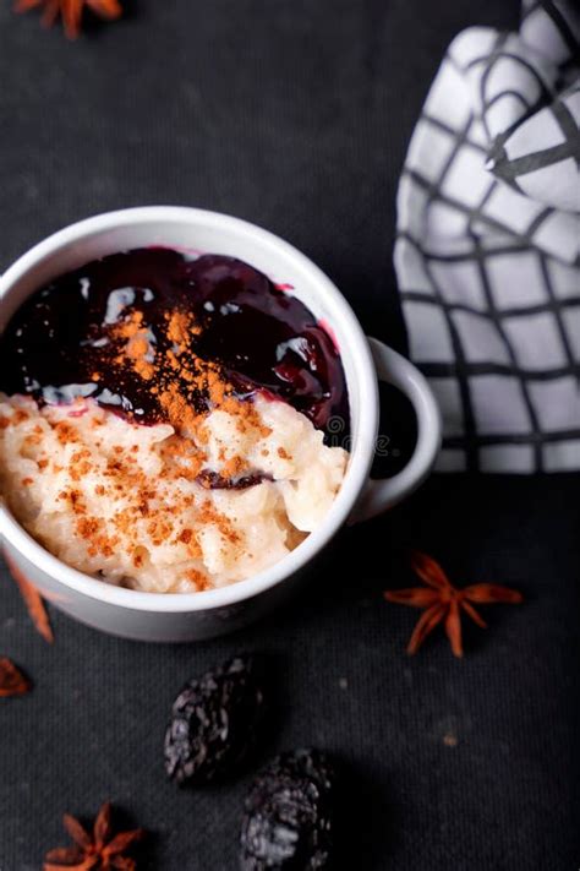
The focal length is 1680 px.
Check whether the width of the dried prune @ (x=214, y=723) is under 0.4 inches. No.
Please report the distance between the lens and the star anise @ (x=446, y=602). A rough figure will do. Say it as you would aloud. Sixteen inches.
